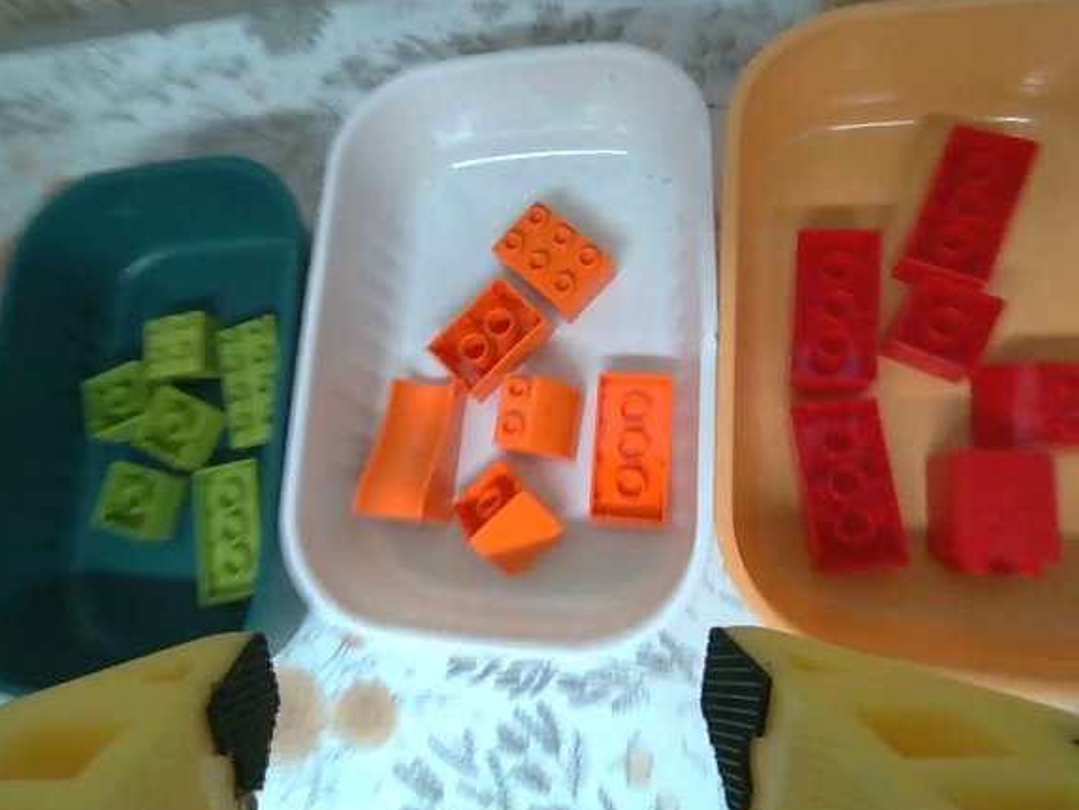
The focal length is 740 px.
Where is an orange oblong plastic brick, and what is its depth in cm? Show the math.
Location: (407, 481)
Endpoints: (375, 443), (457, 454)
Apparent size = √((457 − 375)² + (454 − 443)²) = 83 px
Real size ≈ 3.7 cm
Depth = focal length × real size / apparent size = 740 × 3.7 / 83 = 33.0 cm
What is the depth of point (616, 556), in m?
0.311
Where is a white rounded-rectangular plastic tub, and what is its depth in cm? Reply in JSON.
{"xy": [595, 130], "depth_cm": 34.1}
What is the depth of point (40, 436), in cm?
37.2
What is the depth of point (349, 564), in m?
0.309
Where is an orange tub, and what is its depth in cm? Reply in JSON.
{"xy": [842, 108], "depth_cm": 30.6}
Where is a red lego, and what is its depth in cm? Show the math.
Location: (850, 503)
Endpoints: (838, 400), (862, 570)
Apparent size = √((862 − 838)² + (570 − 400)²) = 172 px
Real size ≈ 6.4 cm
Depth = focal length × real size / apparent size = 740 × 6.4 / 172 = 27.5 cm
